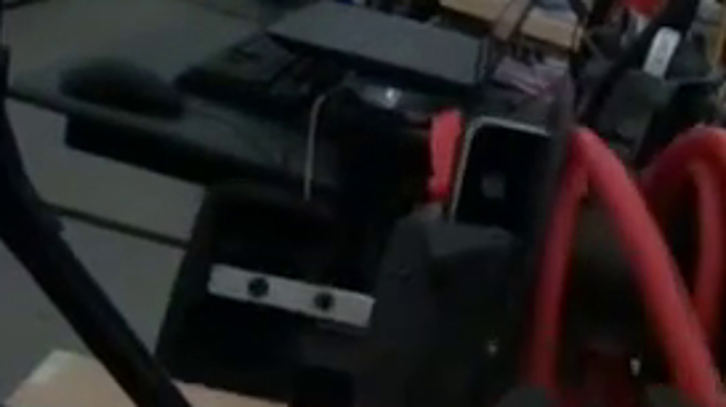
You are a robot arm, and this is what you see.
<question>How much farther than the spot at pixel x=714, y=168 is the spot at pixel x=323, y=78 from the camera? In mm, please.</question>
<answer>940 millimetres</answer>
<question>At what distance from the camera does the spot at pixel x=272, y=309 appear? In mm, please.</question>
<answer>265 millimetres</answer>
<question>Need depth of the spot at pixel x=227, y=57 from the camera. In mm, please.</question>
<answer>1133 millimetres</answer>
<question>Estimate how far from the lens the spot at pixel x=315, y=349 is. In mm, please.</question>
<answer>263 millimetres</answer>
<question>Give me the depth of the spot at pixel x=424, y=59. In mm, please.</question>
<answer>1071 millimetres</answer>
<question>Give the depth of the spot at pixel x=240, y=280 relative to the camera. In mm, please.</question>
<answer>263 millimetres</answer>
